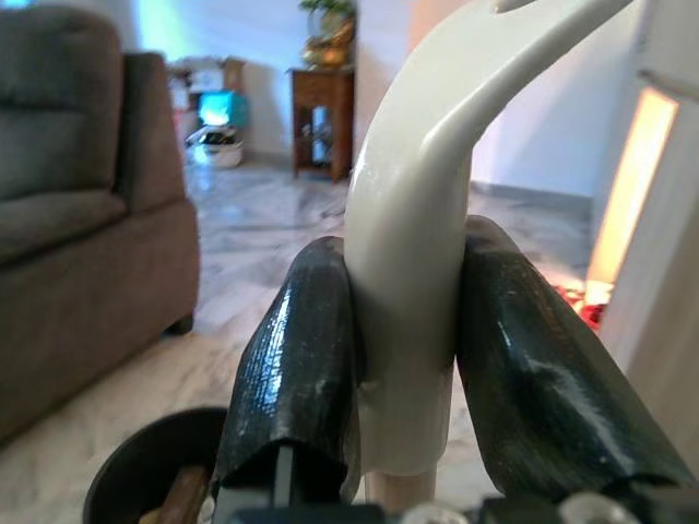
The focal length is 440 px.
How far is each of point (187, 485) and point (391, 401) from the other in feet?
2.886

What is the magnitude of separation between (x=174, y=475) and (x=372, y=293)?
0.915 m

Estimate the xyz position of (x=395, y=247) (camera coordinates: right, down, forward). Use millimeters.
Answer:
(7, -2, 69)

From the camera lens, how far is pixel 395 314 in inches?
2.98

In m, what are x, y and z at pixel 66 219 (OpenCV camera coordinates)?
(-0.603, -0.078, 0.929)

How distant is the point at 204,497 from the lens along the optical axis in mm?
817

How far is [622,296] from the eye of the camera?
101.0 centimetres

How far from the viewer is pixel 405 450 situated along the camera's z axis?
9.5 centimetres

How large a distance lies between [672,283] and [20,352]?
1.270m

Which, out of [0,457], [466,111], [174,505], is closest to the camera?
[466,111]

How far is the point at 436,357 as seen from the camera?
0.271 ft

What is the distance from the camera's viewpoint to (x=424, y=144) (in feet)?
0.207

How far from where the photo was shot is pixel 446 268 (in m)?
0.072

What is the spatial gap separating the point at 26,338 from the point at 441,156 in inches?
43.26

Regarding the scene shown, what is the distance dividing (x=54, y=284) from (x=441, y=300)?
1.061 m

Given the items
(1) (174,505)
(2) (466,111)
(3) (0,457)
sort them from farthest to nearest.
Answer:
(3) (0,457)
(1) (174,505)
(2) (466,111)

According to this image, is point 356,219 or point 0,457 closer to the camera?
point 356,219

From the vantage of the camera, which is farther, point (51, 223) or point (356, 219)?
point (51, 223)

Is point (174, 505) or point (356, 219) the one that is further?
point (174, 505)

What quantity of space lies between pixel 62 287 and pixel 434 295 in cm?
106.9

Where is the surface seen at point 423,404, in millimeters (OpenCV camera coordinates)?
(14, 30, 88)

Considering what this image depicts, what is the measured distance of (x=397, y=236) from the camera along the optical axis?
0.068 m

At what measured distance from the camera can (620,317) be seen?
986mm
